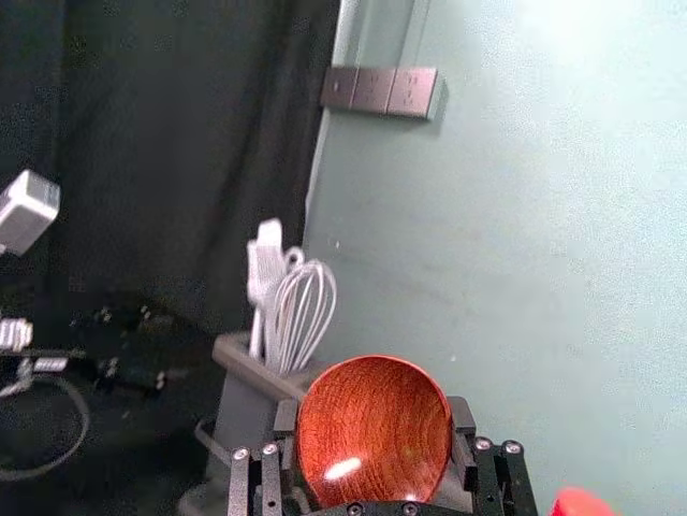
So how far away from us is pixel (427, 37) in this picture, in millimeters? 837mm.
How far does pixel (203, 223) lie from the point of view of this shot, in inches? 35in.
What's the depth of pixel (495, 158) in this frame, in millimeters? 771mm.
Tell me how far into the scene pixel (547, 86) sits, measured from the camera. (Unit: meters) 0.72m.
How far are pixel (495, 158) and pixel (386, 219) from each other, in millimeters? 245mm.
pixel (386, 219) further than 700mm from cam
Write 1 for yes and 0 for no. 1
